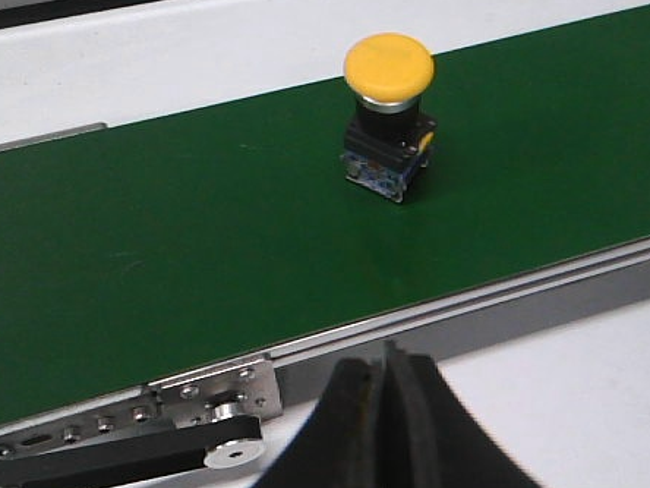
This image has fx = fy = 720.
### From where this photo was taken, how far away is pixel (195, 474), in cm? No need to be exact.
Roughly 35 centimeters.

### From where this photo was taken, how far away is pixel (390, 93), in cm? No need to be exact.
It's about 28 centimeters away.

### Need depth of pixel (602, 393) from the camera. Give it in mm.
I'd estimate 360 millimeters.

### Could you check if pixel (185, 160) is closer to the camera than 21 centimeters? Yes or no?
No

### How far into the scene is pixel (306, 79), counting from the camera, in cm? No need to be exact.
Roughly 50 centimeters.

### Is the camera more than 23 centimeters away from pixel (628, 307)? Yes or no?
Yes

